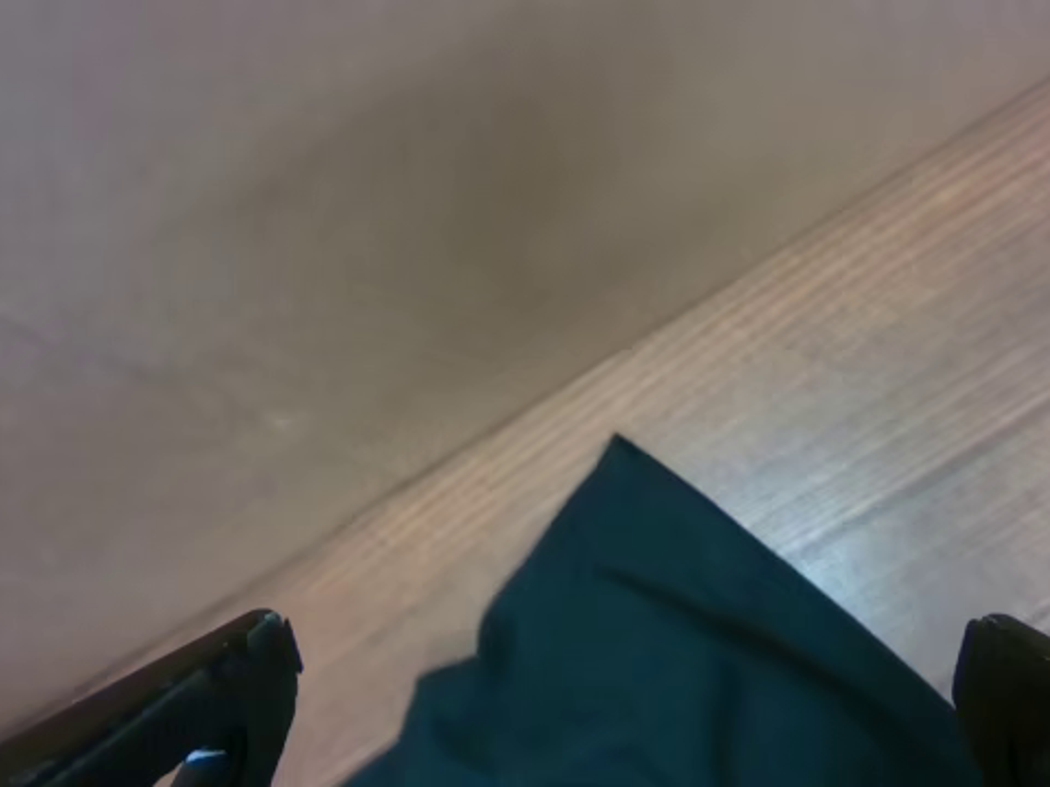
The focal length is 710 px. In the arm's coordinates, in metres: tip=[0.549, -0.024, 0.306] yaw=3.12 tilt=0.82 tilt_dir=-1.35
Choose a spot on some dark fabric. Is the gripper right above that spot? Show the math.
Dark fabric: at (672, 667)
Spot straight below the gripper: (772, 658)
Gap right in the picture ≈ -0.053 m
Gap up in the picture ≈ -0.005 m
Picture right, in the arm's axes = (cos(yaw), sin(yaw)) = (cos(3.12), sin(3.12)) = (-1.000, 0.022)
Picture up, in the arm's axes = (-sin(yaw), cos(yaw)) = (-0.022, -1.000)
Move = gap right * picture right + gap up * picture up = -0.053 * (-1.000, 0.022) + (-0.005) * (-0.022, -1.000) = (0.053, 0.004) m
Target = tip + move = (0.549, -0.024) + (0.053, 0.004) = (0.602, -0.020) m
Length of the move = sqrt(0.053^2 + 0.004^2) = 0.053 m
Lined up (within 0.02 m)? 0.053 >= 0.02, so no
